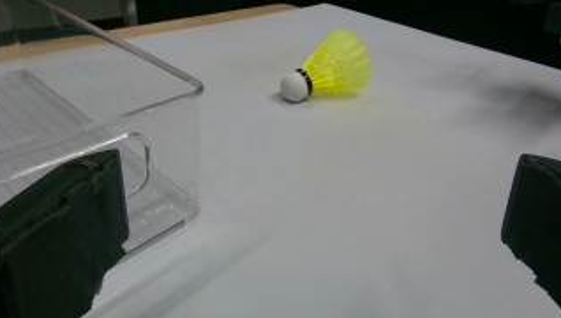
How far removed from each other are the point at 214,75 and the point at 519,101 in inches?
13.20

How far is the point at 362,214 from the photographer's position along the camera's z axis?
23.9 centimetres

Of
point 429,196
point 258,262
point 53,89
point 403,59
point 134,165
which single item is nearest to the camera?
point 134,165

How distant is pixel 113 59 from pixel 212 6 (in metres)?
1.826

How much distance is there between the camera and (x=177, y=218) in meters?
0.205

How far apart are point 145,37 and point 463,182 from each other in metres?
0.381

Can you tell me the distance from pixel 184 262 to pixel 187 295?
0.020 m

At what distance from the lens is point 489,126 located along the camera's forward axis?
36.4 centimetres

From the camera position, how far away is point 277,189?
25.0 cm

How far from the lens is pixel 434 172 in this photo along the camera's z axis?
28.9cm

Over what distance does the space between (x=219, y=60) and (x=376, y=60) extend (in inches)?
7.87

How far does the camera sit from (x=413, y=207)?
0.251 meters

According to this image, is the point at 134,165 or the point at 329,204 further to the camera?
the point at 329,204

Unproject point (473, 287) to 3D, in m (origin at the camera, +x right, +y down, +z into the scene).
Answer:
(0.102, 0.068, 0.203)

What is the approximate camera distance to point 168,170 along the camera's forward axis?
183 millimetres

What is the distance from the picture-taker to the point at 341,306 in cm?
18.4

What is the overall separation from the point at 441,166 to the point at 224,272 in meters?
0.192

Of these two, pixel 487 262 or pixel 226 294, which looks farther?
pixel 487 262

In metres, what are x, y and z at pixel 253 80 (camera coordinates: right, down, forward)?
(-0.028, -0.080, 0.390)

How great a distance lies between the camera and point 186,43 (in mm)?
457

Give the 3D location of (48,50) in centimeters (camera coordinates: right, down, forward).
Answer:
(-17.7, -8.3, 28.9)

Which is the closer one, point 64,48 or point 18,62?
point 64,48

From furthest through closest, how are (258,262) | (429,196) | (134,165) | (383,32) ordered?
1. (383,32)
2. (429,196)
3. (258,262)
4. (134,165)
